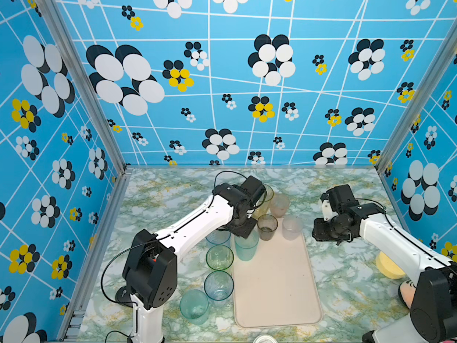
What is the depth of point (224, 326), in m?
0.813
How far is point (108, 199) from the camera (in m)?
1.171
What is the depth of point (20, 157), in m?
0.697
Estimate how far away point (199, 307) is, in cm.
84.7
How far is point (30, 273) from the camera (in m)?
0.730
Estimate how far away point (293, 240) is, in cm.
99.3
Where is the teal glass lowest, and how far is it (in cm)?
(195, 306), 83.9 cm
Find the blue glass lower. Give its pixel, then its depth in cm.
(218, 288), 86.0 cm
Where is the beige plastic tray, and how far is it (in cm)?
(271, 289), 87.7 cm
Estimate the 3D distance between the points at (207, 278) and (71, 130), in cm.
68.1
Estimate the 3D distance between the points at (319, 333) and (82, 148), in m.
1.018
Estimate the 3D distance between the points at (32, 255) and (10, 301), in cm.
11.8
